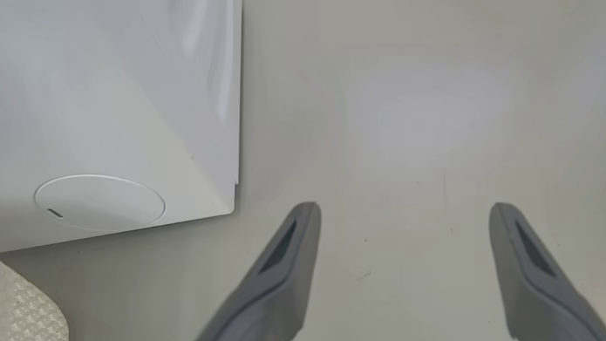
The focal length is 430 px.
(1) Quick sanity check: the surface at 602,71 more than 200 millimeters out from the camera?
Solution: Yes
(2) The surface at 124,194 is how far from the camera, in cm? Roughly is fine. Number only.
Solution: 42
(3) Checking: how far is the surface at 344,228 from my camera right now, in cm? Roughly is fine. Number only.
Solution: 45
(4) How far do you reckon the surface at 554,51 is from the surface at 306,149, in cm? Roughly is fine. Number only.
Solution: 36
